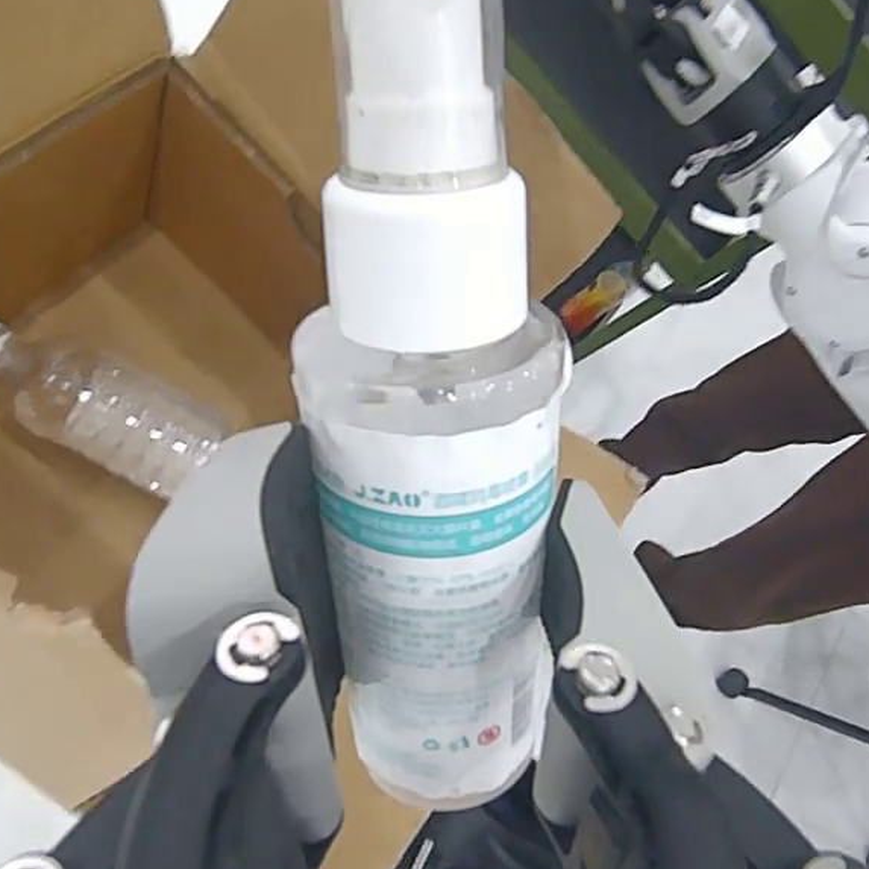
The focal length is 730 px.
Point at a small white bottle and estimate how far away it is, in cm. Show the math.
Location: (428, 378)
Edges: (293, 353), (569, 353)
Size in the image = 569 - 293 = 276 px
Physical size: about 4.0 cm
Distance from the camera = focal length * physical size / size in the image = 730 * 4.0 / 276 = 10.6 cm
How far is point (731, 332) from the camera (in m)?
1.763
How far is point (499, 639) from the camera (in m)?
0.122
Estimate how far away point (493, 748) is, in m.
0.135
